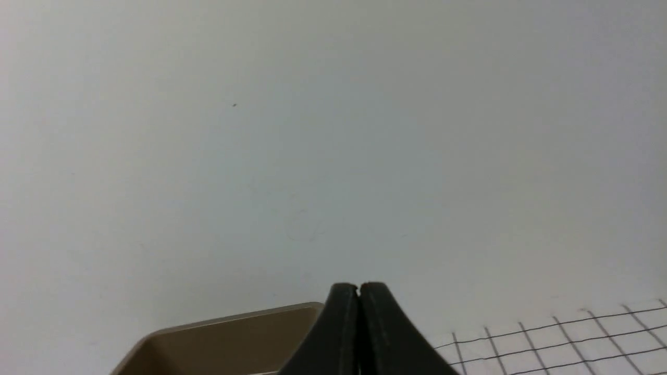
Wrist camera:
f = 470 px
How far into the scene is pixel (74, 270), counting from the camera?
approximately 720 mm
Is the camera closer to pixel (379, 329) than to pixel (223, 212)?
yes
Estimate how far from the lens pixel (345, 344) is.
approximately 86 mm
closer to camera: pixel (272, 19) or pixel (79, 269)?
pixel (272, 19)
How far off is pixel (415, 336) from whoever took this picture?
approximately 89 mm
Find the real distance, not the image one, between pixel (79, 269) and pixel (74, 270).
approximately 10 mm
